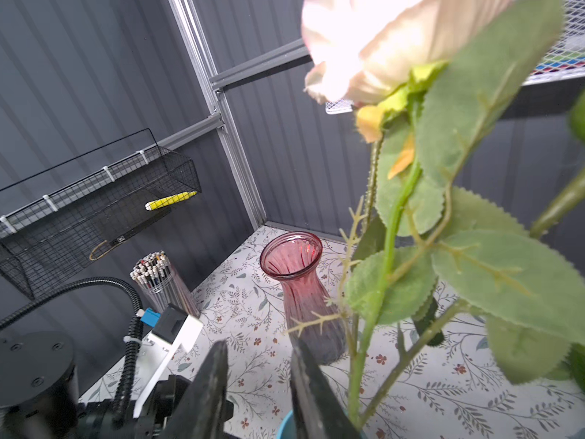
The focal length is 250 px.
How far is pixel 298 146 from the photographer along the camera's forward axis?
0.668 meters

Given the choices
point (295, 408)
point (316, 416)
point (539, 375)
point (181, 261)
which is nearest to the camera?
point (316, 416)

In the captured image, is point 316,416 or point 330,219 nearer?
point 316,416

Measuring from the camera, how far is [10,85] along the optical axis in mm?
400

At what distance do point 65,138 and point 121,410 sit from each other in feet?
1.778

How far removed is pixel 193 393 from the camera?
0.212 ft

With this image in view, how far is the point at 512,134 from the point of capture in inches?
16.51

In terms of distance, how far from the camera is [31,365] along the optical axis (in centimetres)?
15.5

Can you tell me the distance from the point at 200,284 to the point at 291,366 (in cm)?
69.6

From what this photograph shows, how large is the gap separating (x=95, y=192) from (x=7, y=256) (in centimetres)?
18.9

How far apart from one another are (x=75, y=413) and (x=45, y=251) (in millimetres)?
458

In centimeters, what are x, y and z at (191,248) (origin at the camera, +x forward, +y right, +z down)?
(74.4, -32.2, 8.5)

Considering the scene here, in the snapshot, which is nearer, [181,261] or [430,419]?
[430,419]

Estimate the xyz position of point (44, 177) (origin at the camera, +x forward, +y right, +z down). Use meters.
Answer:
(0.453, -0.524, -0.083)

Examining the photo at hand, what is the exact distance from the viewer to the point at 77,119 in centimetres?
48.6

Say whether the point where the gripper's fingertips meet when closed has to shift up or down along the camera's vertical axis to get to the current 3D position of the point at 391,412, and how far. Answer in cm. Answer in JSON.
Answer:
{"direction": "down", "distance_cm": 21.3}

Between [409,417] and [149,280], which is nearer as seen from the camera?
[409,417]

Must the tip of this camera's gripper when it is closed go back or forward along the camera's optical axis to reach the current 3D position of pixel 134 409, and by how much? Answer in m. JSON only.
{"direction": "forward", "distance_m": 0.122}

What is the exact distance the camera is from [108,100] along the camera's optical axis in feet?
1.732

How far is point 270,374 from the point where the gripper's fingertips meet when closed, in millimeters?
428

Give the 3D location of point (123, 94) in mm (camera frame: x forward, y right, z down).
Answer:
(550, -415, -287)

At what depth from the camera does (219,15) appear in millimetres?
602

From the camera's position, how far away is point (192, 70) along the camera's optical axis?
681mm

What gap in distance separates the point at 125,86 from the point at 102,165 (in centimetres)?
19.0

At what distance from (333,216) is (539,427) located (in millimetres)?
490

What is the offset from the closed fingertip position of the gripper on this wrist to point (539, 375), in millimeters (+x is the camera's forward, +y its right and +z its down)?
(29, 119, 15)

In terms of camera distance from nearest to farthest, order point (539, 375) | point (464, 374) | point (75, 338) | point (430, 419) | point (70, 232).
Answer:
point (539, 375)
point (430, 419)
point (464, 374)
point (70, 232)
point (75, 338)
